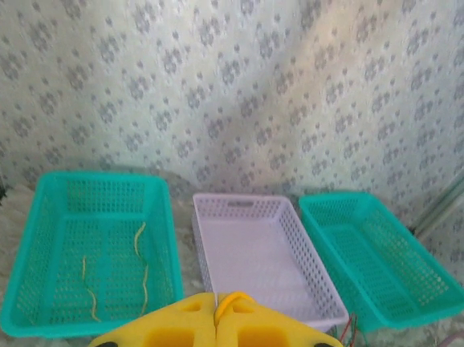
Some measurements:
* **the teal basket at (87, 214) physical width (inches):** 10
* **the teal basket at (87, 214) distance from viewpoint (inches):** 28
